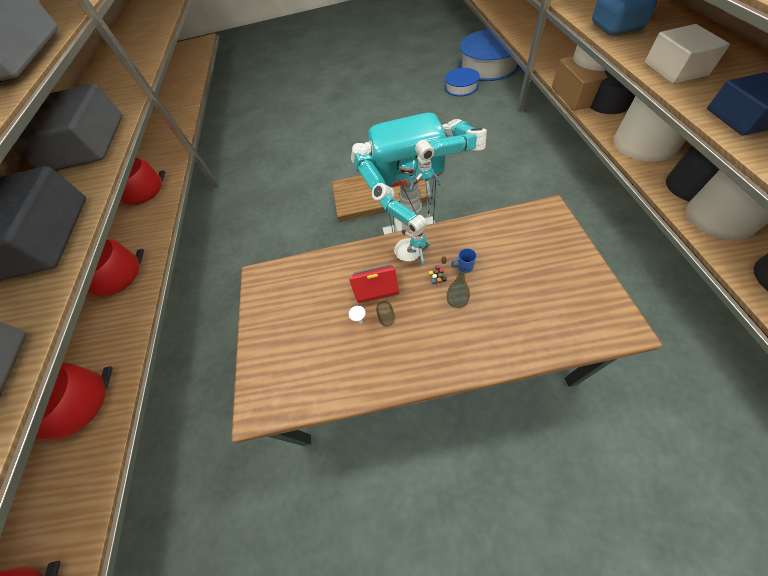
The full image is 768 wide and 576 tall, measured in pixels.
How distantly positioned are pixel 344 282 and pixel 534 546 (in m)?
1.70

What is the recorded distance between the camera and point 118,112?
248.3 cm

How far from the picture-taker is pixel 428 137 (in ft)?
5.70

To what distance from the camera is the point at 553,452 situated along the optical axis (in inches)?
73.93

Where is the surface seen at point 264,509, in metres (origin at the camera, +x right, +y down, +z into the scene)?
(-0.710, 1.317, 1.911)

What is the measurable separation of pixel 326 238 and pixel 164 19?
10.613ft

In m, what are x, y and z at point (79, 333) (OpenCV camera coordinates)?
(-2.083, 0.311, 2.199)

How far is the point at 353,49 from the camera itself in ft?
15.67

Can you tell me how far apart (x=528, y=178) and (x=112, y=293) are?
11.592ft

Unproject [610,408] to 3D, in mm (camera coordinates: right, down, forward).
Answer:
(1379, 734, 1957)

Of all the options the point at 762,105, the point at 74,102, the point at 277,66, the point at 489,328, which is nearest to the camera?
the point at 489,328

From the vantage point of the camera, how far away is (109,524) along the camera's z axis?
1.59m

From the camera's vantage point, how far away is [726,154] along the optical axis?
1.70 m

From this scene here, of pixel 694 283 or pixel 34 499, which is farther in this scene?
pixel 694 283

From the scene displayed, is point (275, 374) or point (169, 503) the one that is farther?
point (169, 503)

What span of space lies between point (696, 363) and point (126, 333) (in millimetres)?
3698

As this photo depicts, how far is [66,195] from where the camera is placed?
74.66 inches

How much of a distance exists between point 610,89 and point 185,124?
13.210 feet

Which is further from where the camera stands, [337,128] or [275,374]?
[337,128]

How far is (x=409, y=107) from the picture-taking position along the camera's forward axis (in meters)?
3.84

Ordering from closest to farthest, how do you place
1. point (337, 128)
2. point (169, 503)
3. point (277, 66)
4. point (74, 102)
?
point (169, 503)
point (74, 102)
point (337, 128)
point (277, 66)

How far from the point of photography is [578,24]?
8.346 feet

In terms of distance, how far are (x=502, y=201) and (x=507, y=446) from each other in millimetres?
2018
